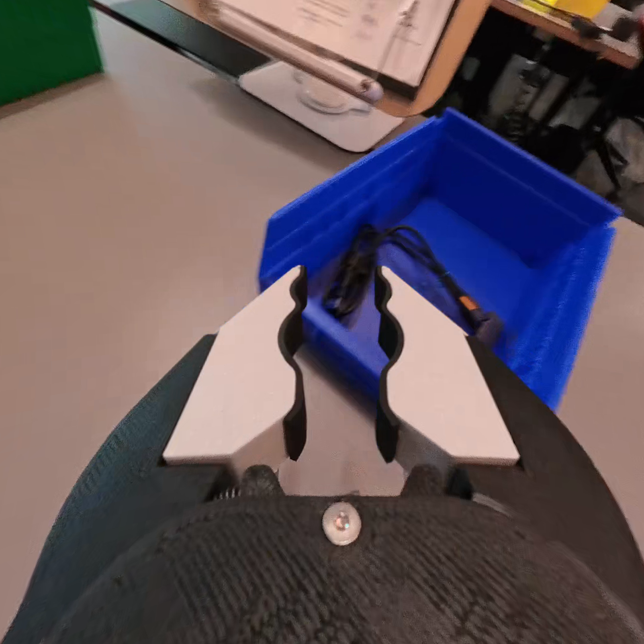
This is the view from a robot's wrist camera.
> For the log: distance between the blue bin near x=498, y=212 and pixel x=218, y=200?
A: 460 millimetres
B: 327 millimetres
C: 647 millimetres
B: 327 millimetres
> For the log: distance between pixel x=510, y=225 and pixel x=25, y=411?
A: 1489 millimetres
B: 481 millimetres
C: 846 millimetres
D: 2622 millimetres
B: 481 millimetres
> For the log: distance between pixel x=476, y=545 and pixel x=307, y=53?
A: 836 millimetres
B: 431 millimetres
C: 222 millimetres
D: 1622 millimetres
B: 431 millimetres
> For the log: distance between pixel x=230, y=453 and pixel x=565, y=461?
A: 31 millimetres
B: 15 millimetres
C: 65 millimetres
D: 133 millimetres
C: 65 millimetres
> Figure out whether pixel x=218, y=200 or pixel x=565, y=461 is nearer the camera.
A: pixel x=218, y=200
B: pixel x=565, y=461
B: pixel x=565, y=461
